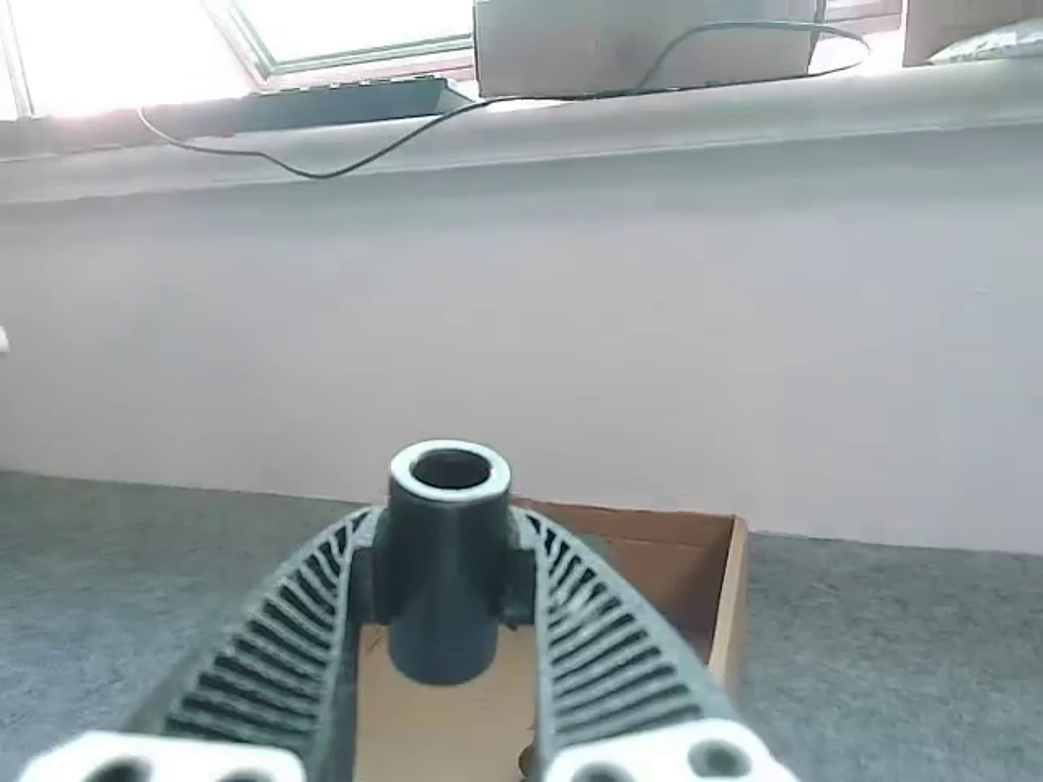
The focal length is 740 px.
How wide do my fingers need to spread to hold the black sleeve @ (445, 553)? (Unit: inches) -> 0.9
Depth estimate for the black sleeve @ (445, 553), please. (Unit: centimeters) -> 11.0
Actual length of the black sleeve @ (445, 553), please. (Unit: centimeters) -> 3.9
